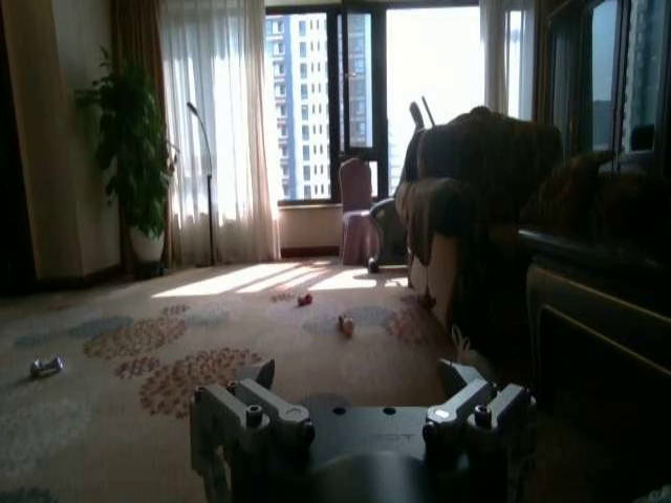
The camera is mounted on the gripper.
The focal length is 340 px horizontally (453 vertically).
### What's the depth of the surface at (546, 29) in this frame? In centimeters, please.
380.4 centimeters.

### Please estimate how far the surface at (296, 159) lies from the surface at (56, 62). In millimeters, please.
2381 millimeters.

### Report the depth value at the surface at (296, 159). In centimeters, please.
429.8 centimeters.

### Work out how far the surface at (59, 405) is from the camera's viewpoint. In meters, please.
1.444 meters.

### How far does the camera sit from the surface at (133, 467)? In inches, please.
43.0 inches.

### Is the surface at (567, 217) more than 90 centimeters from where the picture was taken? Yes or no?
Yes.

